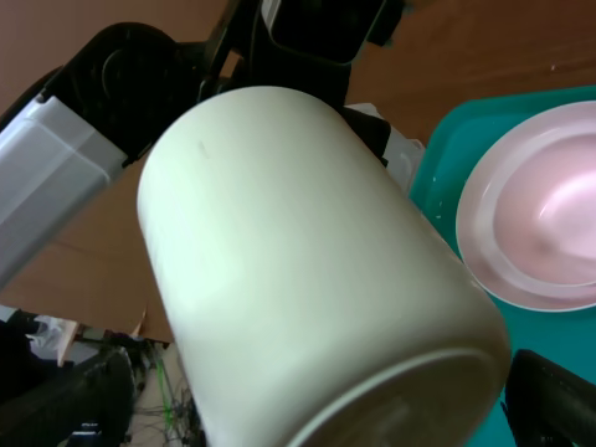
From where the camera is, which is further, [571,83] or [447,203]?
[447,203]

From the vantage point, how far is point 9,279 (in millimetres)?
243

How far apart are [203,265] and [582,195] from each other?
349mm

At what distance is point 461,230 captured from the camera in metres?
0.39

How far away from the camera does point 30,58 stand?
73.2 cm

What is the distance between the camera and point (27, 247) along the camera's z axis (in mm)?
236

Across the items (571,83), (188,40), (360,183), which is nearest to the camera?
(360,183)

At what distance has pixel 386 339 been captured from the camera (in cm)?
6.3

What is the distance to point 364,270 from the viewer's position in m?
0.07

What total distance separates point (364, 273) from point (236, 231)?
0.089ft

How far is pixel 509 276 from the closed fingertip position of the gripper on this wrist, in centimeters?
30.6

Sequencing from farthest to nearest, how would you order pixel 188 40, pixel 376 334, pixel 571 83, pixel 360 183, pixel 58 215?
pixel 188 40, pixel 571 83, pixel 58 215, pixel 360 183, pixel 376 334

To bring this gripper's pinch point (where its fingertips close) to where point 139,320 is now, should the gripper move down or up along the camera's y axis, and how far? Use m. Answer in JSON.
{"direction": "down", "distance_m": 0.186}

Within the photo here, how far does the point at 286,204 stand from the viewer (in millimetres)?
82

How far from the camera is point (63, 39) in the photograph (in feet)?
2.44

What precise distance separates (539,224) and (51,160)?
1.188ft

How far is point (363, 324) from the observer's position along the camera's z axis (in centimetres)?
6.4

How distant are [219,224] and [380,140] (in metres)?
0.12

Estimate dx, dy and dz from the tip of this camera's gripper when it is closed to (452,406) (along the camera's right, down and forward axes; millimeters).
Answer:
(25, 1, -19)

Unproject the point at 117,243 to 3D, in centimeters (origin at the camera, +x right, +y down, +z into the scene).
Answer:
(-37.6, 4.3, 86.0)

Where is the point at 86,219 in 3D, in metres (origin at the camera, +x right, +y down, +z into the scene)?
(-0.422, -0.009, 0.824)

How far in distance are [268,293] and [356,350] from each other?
0.060 ft

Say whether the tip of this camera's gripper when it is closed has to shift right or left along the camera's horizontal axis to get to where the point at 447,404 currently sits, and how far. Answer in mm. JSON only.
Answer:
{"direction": "right", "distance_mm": 24}

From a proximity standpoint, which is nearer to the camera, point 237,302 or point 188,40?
point 237,302

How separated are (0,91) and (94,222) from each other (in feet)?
0.91

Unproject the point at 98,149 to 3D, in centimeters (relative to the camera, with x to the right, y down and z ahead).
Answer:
(-10.8, -4.0, 22.3)

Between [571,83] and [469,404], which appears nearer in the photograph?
[469,404]
